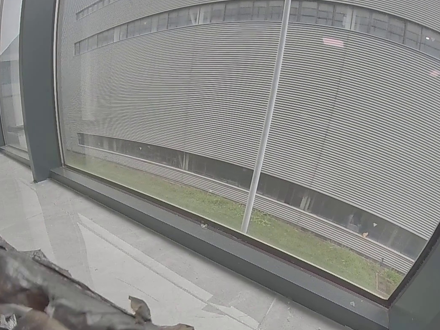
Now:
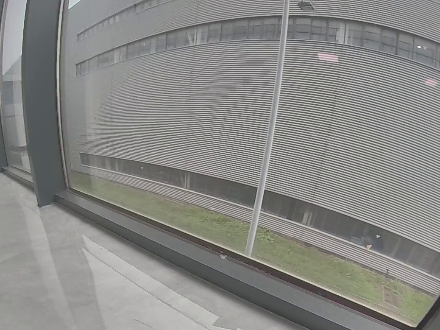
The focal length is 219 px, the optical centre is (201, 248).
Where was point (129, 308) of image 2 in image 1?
[113, 269]
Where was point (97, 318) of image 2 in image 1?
[84, 277]
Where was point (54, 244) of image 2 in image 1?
[48, 215]
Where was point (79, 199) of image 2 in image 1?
[74, 174]
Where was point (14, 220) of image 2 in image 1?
[11, 195]
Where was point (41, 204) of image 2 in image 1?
[37, 180]
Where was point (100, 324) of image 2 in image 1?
[86, 282]
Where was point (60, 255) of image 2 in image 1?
[54, 225]
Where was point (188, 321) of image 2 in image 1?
[165, 281]
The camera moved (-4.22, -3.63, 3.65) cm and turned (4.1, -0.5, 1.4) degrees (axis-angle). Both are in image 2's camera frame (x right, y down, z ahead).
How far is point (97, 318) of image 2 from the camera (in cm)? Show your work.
In image 1: (84, 277)
Lens distortion: too large to triangulate
Depth ≈ 38.2 cm
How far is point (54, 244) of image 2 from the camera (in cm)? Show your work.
In image 1: (48, 215)
Lens distortion: too large to triangulate
Depth ≈ 57.4 cm
